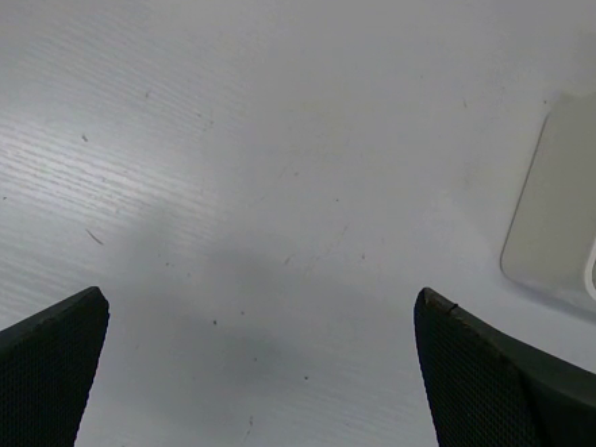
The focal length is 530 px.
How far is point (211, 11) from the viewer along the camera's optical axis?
1.045 ft

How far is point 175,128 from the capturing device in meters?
0.313

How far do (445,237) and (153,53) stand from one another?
220mm

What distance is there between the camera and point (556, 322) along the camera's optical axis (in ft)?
1.265

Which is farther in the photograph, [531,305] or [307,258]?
[531,305]

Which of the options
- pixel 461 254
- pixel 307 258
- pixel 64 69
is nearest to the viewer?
pixel 64 69

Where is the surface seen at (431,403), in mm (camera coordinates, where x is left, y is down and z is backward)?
(-33, 44, -129)

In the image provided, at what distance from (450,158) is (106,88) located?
0.735 ft

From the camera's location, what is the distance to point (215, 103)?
1.047 ft

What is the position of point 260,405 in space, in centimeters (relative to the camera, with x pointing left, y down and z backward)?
(2.4, 11.4, -32.7)

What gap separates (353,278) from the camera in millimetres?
343

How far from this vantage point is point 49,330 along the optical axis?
11.1 cm

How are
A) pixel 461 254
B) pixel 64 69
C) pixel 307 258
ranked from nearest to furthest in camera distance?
pixel 64 69 → pixel 307 258 → pixel 461 254

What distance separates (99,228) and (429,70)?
0.234m

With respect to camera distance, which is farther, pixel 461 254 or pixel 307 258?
pixel 461 254

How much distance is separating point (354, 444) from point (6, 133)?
0.932 feet

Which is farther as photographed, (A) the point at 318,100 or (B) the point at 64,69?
(A) the point at 318,100

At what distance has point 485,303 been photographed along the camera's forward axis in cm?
37.0

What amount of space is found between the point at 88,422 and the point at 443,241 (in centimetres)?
25.0

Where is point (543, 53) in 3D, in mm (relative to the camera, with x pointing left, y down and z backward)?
(-174, -120, -382)

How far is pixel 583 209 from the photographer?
30.4 centimetres

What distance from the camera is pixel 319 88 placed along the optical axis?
33.7 centimetres

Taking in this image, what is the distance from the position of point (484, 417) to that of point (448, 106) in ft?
0.975
